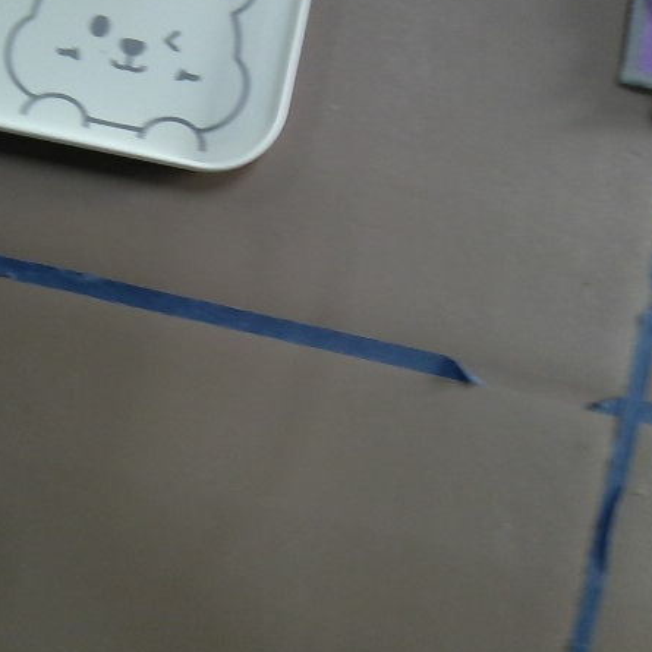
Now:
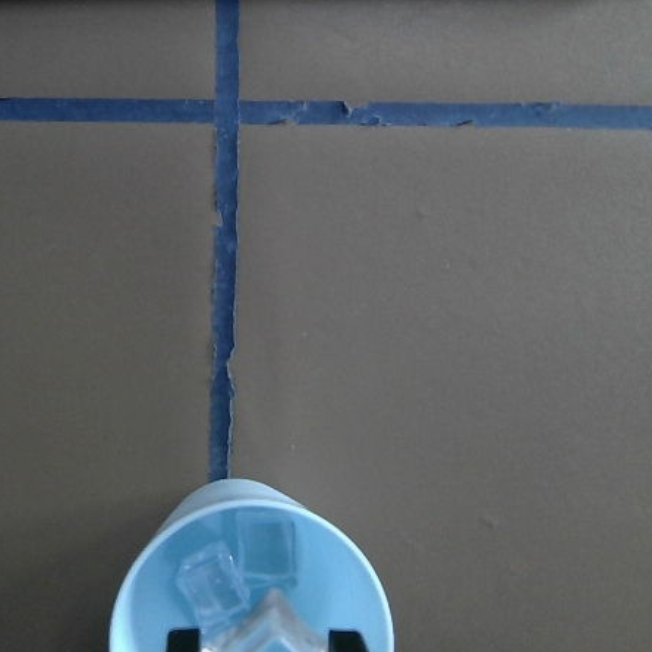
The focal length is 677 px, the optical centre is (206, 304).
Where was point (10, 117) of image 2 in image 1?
out of view
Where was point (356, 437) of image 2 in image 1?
out of view
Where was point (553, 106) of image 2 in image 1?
[86, 276]
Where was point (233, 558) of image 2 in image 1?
out of view
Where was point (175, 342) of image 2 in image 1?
out of view
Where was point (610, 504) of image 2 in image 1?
[45, 645]
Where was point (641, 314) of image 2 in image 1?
[117, 478]
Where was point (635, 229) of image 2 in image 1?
[131, 401]
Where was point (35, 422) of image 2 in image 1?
out of view
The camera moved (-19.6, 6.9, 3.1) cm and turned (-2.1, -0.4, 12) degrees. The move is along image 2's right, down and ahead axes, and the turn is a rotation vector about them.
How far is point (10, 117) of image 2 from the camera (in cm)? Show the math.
In image 1: out of view, so can't triangulate
Estimated depth ~ 27.5 cm
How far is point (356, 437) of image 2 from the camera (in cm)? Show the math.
In image 1: out of view, so can't triangulate
Estimated depth ~ 26.9 cm
